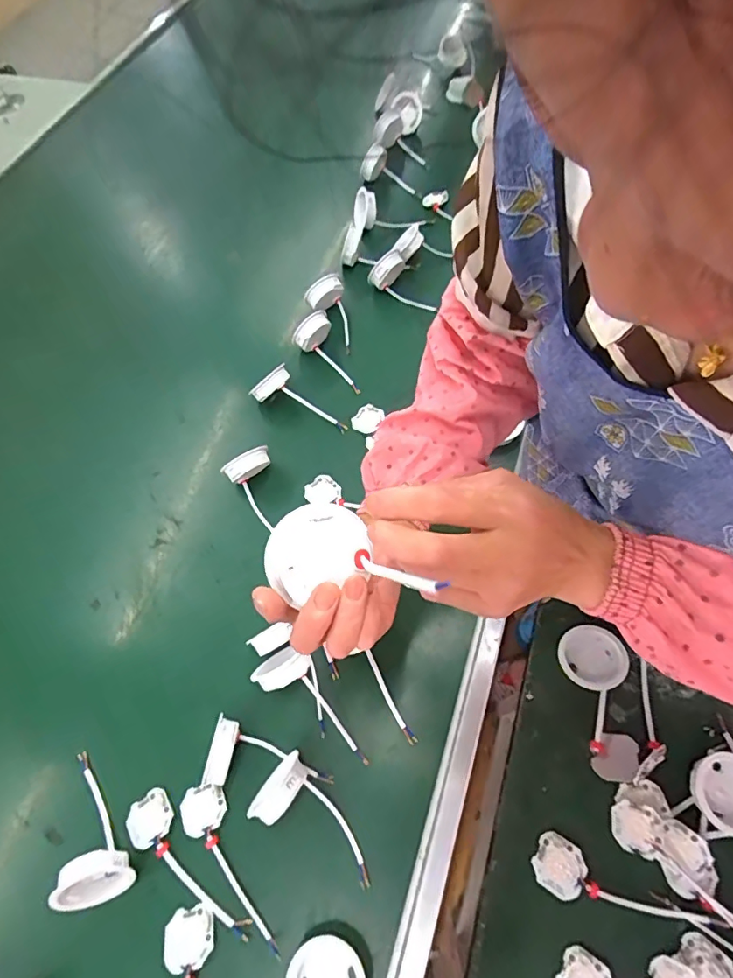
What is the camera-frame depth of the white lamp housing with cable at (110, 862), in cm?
51.4
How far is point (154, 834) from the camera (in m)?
0.510
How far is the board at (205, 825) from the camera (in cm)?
50.8
